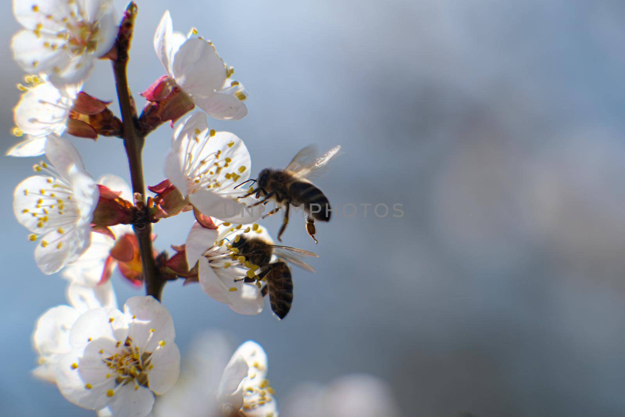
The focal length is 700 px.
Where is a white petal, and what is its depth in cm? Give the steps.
Location: (225, 207)
Edge pixels: (189, 197), (260, 217)
Size in pixels = √((260 - 189)² + (217 - 197)²) = 74 px
Actual size ≈ 1.1 cm
Depth = focal length · actual size / size in pixels = 700 · 1.1 / 74 = 10.4 cm
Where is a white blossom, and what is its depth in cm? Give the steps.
Location: (58, 206)
Edge pixels: (54, 272), (61, 138)
Size in pixels = √((61 - 54)² + (272 - 138)²) = 134 px
Actual size ≈ 2.0 cm
Depth = focal length · actual size / size in pixels = 700 · 2.0 / 134 = 10.4 cm
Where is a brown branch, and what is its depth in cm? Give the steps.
Location: (135, 154)
Edge pixels: (127, 7), (158, 299)
Size in pixels = √((158 - 127)² + (299 - 7)²) = 294 px
Actual size ≈ 4.3 cm
Depth = focal length · actual size / size in pixels = 700 · 4.3 / 294 = 10.2 cm
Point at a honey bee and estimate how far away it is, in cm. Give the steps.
Location: (295, 188)
Edge pixels: (264, 217), (336, 147)
Size in pixels = √((336 - 264)² + (217 - 147)²) = 100 px
Actual size ≈ 1.8 cm
Depth = focal length · actual size / size in pixels = 700 · 1.8 / 100 = 12.6 cm
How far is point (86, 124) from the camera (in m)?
0.10
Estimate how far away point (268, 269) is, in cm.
11.9
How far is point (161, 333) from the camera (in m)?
0.10
